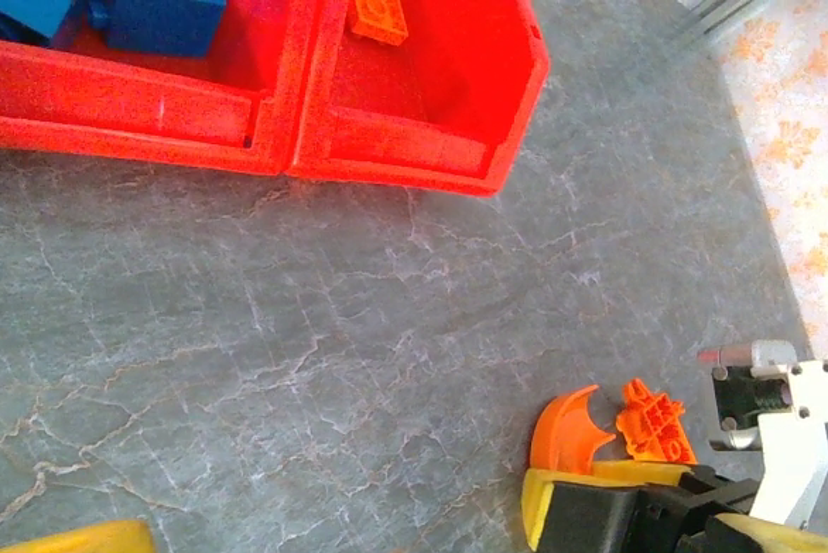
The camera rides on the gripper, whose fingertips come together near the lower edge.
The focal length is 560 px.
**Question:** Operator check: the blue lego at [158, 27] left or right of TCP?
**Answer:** Left.

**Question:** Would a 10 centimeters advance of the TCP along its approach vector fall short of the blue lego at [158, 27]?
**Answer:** Yes.

